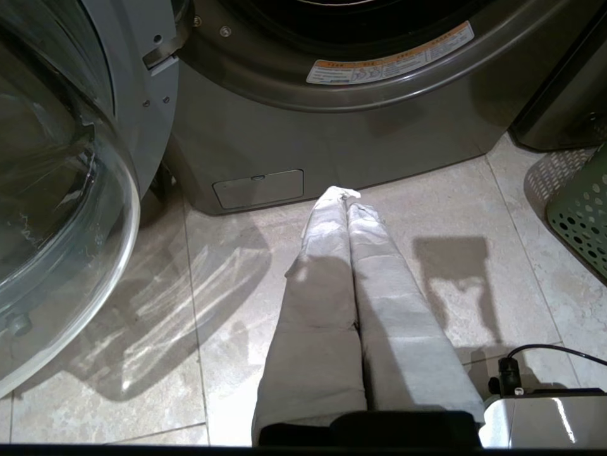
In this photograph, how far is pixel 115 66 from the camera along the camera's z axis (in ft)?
1.128

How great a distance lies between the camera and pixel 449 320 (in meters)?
0.756

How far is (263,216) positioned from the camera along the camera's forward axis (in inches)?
33.04

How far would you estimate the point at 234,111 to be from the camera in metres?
0.541

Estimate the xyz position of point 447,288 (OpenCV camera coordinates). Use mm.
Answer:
(275, 116, 780)

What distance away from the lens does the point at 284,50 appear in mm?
511

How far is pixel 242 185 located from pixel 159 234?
22.2 centimetres

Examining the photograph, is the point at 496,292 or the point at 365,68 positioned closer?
the point at 365,68

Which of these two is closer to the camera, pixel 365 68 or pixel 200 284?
pixel 365 68

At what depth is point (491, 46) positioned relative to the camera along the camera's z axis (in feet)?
1.843

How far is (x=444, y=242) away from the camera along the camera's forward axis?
815 mm

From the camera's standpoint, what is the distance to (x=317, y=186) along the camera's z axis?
0.796m

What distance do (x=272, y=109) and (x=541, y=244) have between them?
0.608 m

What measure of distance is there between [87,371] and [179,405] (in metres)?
0.178

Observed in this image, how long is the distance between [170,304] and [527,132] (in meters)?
0.796

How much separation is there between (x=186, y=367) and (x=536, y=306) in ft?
2.153

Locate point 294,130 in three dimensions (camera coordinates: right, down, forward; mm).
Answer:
(-13, -143, 608)

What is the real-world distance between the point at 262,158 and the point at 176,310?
1.098 feet

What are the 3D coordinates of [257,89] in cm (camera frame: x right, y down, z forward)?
(-5.8, -17.6, 52.6)

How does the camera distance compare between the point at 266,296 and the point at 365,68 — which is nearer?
the point at 365,68

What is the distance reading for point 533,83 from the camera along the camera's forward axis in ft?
2.182
